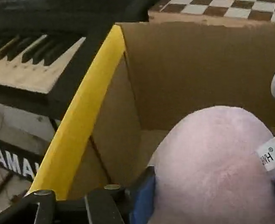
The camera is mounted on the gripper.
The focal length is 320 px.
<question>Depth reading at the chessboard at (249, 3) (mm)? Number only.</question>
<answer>403</answer>
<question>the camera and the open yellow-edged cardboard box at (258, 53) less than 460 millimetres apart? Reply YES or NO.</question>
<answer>YES</answer>
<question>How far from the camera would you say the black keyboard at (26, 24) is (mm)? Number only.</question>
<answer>539</answer>
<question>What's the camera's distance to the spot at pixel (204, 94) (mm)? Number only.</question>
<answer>268</answer>
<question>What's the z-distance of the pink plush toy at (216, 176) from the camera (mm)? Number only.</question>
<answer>119</answer>
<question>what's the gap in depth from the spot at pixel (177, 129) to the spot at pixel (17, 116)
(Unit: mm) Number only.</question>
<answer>1111</answer>
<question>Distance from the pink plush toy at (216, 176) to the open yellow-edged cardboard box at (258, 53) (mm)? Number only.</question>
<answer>147</answer>
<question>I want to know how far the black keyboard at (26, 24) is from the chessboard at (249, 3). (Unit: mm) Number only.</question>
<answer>388</answer>
